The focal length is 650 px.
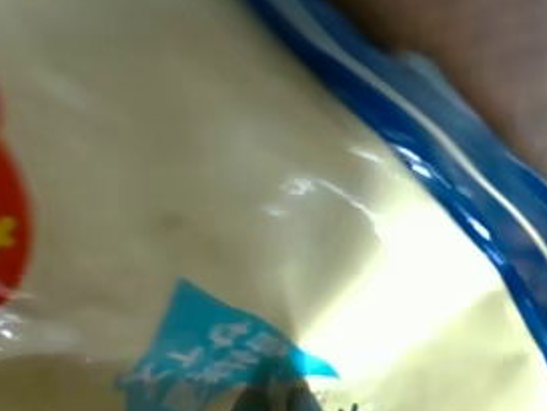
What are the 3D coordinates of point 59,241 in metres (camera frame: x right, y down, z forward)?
(-0.026, 0.004, 0.080)

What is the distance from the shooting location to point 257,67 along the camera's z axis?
0.071m

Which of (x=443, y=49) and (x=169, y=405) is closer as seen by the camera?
(x=443, y=49)

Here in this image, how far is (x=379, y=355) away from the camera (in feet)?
0.284

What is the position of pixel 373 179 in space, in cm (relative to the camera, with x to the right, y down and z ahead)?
(1.2, -0.3, 7.7)

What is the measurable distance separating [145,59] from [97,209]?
0.063 ft

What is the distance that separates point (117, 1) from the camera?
0.068 meters

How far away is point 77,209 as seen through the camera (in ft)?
0.254

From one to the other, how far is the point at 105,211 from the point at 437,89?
0.134ft

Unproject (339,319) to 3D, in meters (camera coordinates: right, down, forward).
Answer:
(0.008, 0.015, 0.083)

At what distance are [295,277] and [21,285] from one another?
0.035m

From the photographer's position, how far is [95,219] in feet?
0.256

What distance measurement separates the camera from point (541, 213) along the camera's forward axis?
0.254 ft

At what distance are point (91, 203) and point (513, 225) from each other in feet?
0.166

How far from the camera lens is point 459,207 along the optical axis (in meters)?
0.078

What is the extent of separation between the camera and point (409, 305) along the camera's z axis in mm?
83

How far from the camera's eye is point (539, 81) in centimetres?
7.2

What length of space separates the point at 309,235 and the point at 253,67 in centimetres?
2.1
